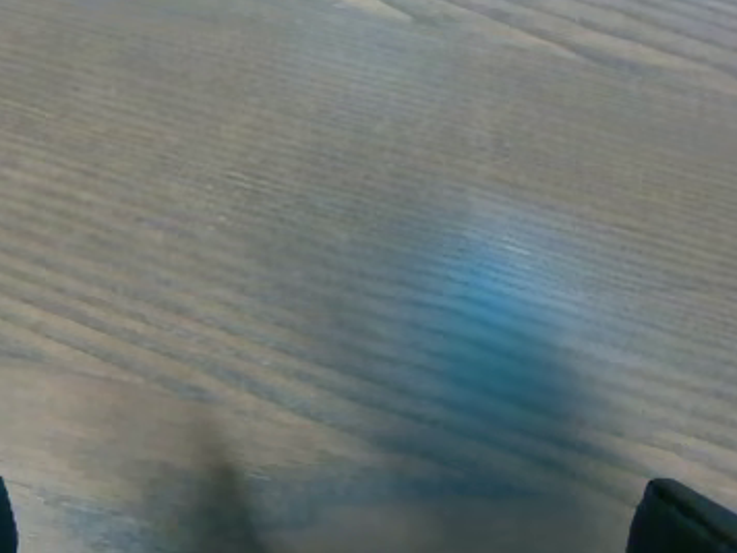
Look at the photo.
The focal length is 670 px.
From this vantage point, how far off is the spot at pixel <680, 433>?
About 20.5 cm
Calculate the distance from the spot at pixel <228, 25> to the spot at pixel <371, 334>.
About 14.5 cm
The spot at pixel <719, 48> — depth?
About 29.9 cm
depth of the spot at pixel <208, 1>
About 27.3 cm
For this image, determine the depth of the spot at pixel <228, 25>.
About 26.8 cm
